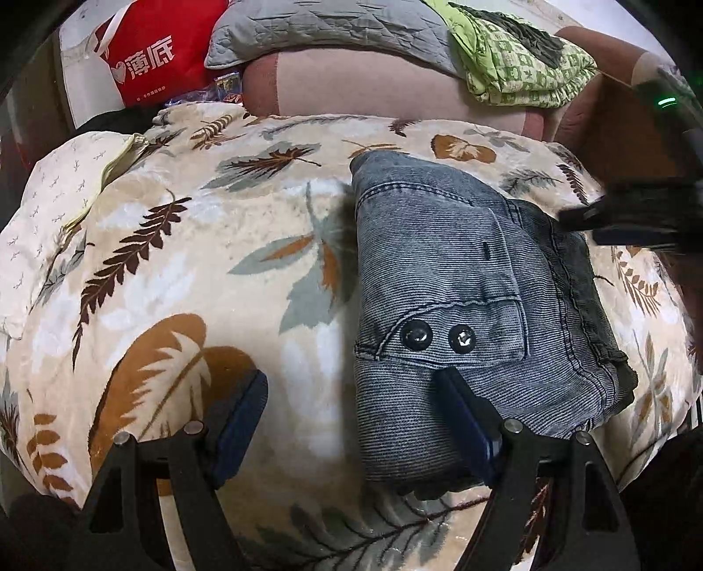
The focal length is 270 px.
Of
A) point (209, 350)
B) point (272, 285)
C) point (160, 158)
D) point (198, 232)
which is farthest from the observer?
point (160, 158)

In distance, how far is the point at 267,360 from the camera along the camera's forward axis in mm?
149

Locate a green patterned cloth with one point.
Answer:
(522, 61)

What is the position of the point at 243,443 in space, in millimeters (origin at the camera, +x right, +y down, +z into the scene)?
(-37, 48, 78)

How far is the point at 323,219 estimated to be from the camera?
22.3cm

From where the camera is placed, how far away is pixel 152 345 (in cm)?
14.6

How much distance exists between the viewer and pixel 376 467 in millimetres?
91

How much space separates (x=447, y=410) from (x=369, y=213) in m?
0.120

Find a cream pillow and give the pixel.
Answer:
[57,193]

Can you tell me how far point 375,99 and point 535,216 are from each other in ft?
1.610

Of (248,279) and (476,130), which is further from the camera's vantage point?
(476,130)

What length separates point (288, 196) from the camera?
0.241 metres

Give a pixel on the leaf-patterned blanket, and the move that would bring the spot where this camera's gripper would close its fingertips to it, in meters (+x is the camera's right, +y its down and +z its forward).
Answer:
[229, 245], offset (-0.101, -0.082, 0.075)

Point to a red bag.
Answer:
(149, 57)

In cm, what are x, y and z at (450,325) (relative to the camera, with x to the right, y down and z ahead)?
(4.5, 1.0, 11.5)

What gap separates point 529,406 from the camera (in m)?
0.095

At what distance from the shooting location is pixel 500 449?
0.202ft

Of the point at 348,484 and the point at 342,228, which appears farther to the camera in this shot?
the point at 342,228

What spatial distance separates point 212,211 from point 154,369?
6.50 inches

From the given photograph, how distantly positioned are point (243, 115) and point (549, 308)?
2.099 ft

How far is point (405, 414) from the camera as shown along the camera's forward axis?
3.84 inches

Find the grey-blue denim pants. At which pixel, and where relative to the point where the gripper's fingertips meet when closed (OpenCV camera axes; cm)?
(475, 289), offset (6.2, -4.1, -0.7)

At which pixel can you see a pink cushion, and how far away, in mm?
(387, 88), 453 mm
